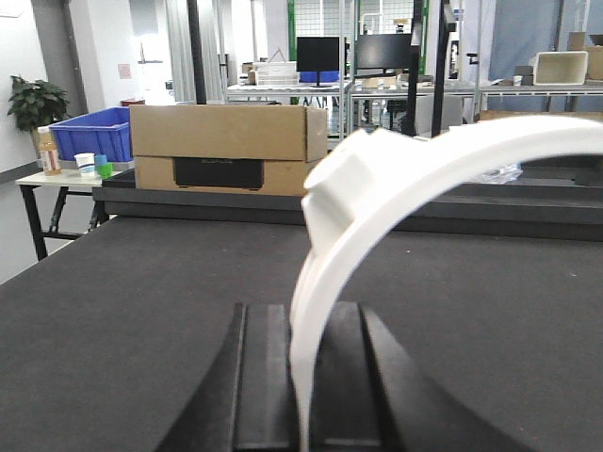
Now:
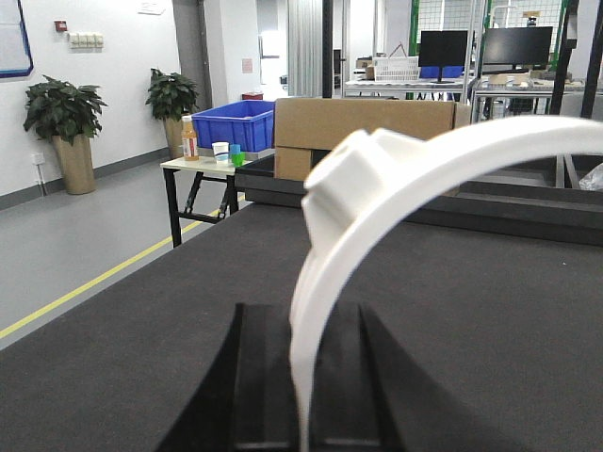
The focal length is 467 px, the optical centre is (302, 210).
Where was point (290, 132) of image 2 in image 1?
[148, 140]
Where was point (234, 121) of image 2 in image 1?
[98, 130]
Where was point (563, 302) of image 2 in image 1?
[403, 287]
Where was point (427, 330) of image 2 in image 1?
hidden
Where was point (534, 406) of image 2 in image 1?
hidden
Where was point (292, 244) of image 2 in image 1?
[155, 256]
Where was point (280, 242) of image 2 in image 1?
[140, 255]
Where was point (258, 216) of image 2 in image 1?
[121, 229]
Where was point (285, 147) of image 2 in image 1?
[144, 156]
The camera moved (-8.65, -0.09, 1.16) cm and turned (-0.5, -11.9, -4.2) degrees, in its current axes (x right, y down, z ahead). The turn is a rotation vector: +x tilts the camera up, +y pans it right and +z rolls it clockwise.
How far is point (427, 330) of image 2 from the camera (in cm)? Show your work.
Match in image 1: hidden, so can't triangulate
Depth by eye ~ 70.2 cm
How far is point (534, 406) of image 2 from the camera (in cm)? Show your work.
Match in image 1: hidden, so can't triangulate
Depth by eye ~ 55.0 cm
